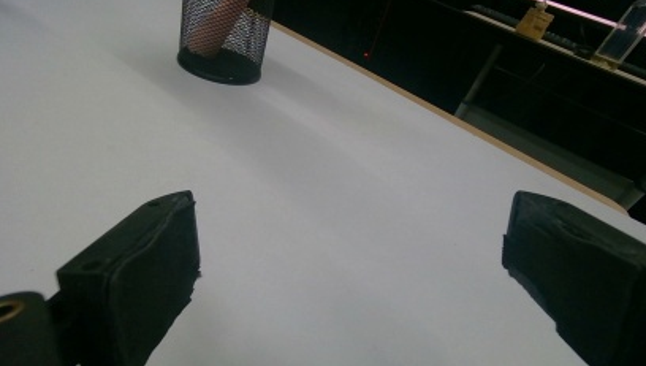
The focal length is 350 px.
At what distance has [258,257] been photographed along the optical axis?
17.8 centimetres

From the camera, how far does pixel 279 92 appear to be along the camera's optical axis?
351 millimetres

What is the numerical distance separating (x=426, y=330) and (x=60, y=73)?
30.4 cm

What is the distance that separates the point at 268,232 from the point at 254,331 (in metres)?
0.06

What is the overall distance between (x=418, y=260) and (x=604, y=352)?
0.503ft

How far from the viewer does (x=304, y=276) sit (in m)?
0.18

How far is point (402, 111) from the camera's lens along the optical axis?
0.42 metres

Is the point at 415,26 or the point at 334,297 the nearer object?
the point at 334,297

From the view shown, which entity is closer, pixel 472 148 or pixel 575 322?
pixel 575 322

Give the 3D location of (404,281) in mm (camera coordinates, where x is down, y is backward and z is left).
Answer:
(56, -198, -47)

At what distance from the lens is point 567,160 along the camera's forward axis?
4.925ft

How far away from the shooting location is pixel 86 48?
0.982ft

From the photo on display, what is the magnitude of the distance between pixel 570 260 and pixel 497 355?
13.6 cm

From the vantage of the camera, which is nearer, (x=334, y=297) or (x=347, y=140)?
(x=334, y=297)

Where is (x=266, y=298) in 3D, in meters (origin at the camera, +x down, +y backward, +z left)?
(0.054, -0.161, 0.026)

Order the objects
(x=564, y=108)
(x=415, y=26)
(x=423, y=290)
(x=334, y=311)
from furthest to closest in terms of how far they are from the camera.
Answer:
1. (x=415, y=26)
2. (x=564, y=108)
3. (x=423, y=290)
4. (x=334, y=311)

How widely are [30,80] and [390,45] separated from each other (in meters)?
1.89

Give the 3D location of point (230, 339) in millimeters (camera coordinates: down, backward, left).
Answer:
(64, -141, 38)

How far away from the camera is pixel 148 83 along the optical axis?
0.931 feet

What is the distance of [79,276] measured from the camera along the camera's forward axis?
0.179 ft

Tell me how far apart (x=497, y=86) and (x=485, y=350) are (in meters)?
1.67

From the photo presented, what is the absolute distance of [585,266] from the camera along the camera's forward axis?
6.7 centimetres

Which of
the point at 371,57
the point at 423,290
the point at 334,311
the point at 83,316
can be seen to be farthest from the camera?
the point at 371,57
